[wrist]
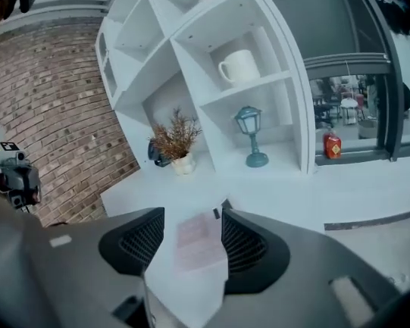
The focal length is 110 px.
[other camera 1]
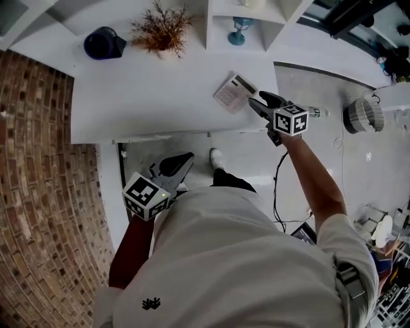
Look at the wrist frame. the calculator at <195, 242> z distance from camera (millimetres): 188
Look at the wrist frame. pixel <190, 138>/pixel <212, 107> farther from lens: pixel <190, 138>
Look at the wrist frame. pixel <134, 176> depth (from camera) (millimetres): 728
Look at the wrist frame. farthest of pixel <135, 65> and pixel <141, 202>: pixel <135, 65>
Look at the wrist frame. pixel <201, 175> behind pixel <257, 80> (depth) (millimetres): 226
